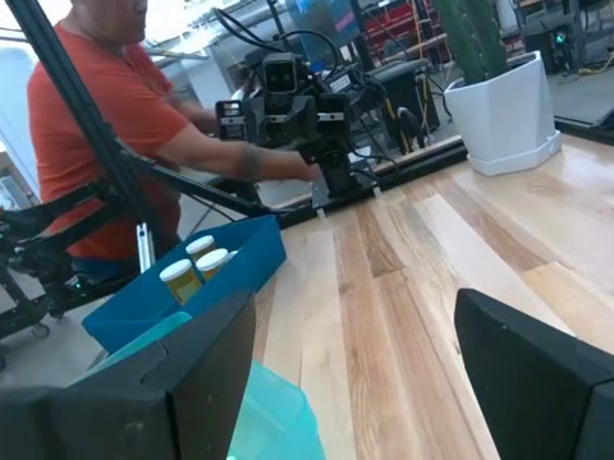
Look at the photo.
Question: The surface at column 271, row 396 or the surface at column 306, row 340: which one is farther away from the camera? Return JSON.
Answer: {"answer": "surface at column 306, row 340"}

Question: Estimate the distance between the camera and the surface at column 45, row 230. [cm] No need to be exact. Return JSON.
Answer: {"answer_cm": 82}

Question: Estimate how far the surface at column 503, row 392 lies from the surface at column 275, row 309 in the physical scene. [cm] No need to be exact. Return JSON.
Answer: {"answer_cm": 45}

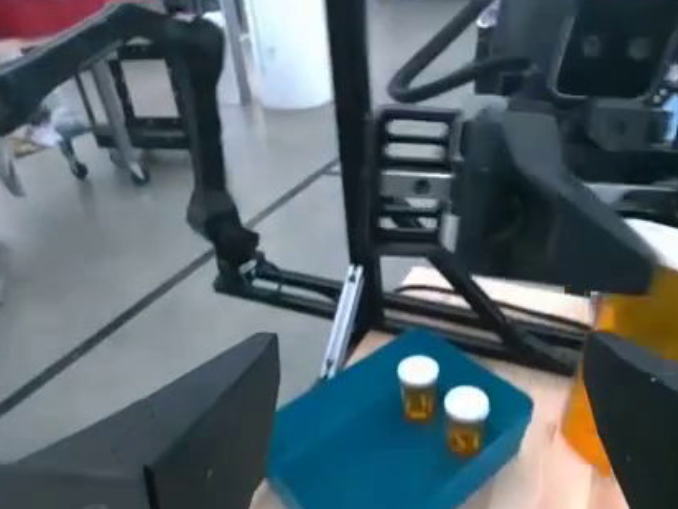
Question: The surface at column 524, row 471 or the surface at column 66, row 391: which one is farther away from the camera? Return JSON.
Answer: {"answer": "surface at column 66, row 391"}

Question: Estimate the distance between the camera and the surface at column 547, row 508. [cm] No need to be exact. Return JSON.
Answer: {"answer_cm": 52}

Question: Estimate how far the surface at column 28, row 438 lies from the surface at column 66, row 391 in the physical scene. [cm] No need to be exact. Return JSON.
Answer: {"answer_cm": 22}

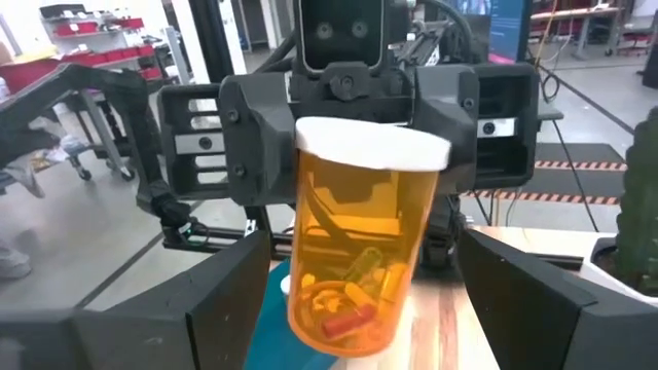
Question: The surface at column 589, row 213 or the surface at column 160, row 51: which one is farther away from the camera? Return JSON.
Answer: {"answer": "surface at column 160, row 51"}

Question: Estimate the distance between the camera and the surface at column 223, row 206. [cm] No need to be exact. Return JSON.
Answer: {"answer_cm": 271}

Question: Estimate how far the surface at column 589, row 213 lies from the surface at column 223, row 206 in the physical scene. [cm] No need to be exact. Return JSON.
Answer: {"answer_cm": 265}

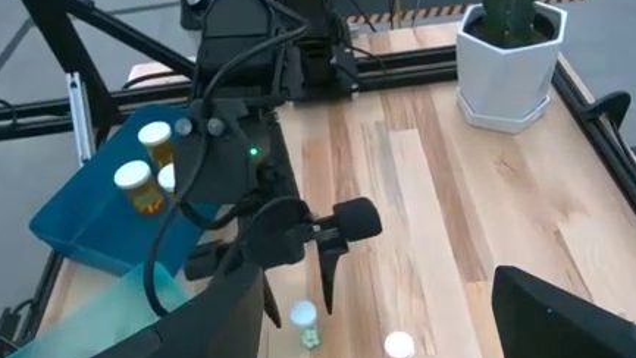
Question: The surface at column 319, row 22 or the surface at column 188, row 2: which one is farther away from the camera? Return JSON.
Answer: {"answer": "surface at column 188, row 2"}

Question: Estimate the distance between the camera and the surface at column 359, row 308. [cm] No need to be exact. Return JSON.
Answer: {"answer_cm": 53}

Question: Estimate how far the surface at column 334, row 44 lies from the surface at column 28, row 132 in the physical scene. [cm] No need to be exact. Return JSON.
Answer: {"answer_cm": 55}

